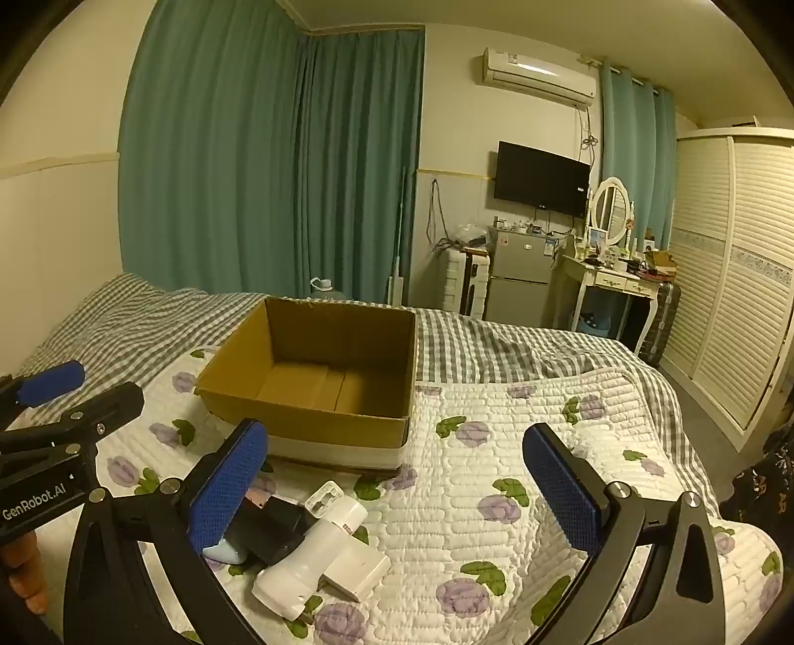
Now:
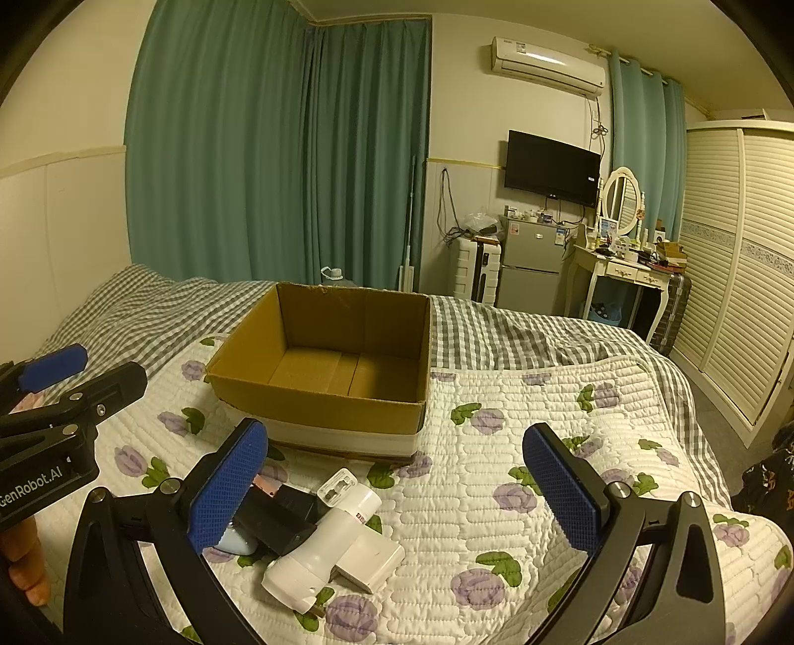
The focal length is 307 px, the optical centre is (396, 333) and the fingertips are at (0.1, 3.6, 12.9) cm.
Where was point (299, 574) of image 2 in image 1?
[288, 583]
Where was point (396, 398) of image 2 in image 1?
[380, 413]
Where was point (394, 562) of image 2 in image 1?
[380, 571]
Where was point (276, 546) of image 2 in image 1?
[265, 555]
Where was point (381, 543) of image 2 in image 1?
[367, 553]
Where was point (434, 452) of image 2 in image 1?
[419, 465]
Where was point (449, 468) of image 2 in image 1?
[434, 480]
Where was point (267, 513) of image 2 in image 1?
[256, 524]
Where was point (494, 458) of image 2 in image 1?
[479, 470]
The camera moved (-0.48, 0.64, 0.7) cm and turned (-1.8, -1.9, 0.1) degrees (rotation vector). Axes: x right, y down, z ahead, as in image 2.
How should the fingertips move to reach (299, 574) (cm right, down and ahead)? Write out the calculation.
Same point in image 1: (288, 583)
Lens distortion: too large to triangulate
Estimated depth ≈ 16.8 cm
Right of the camera ≈ -7.3 cm
Down from the camera ≈ 18.0 cm
From the fingertips = (right, down, depth) − fingertips = (-7.3, 18.0, 16.8) − (0.1, 3.6, 12.9) = (-7.4, 14.4, 3.9) cm
If I closed now, would that point be between the fingertips? no
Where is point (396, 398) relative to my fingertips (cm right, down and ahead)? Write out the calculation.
Same point in image 1: (380, 413)
Lens distortion: small
Without the rotation = (380, 413) rotated by (1.8, 1.9, -0.1) degrees = (390, 403)
Shift in x = 390 − 396 = -6 px, too small to triangulate
Estimated depth ≈ 38.9 cm
Right of the camera ≈ -0.1 cm
Down from the camera ≈ 8.4 cm
From the fingertips = (right, down, depth) − fingertips = (-0.1, 8.4, 38.9) − (0.1, 3.6, 12.9) = (-0.2, 4.8, 26.0) cm
If I closed now, would that point be between the fingertips? no
